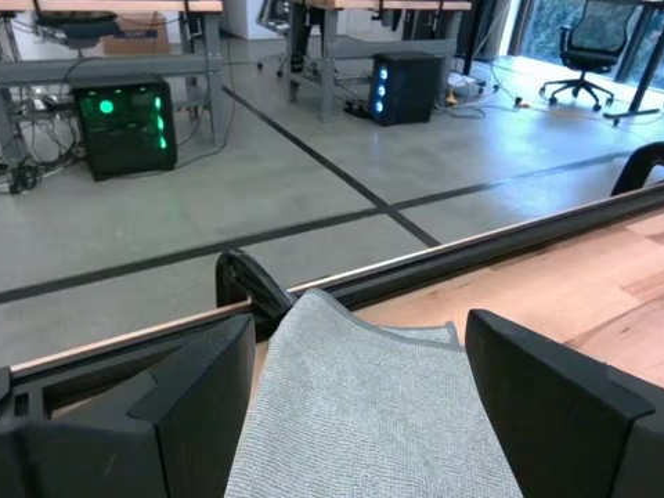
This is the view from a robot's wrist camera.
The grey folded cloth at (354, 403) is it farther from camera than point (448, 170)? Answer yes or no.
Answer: No
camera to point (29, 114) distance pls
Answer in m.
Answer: 2.23 m
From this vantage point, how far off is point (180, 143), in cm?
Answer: 282 cm
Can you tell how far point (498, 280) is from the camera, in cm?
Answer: 39 cm
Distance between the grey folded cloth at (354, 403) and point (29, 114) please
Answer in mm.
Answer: 2643 mm
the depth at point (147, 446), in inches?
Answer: 2 in
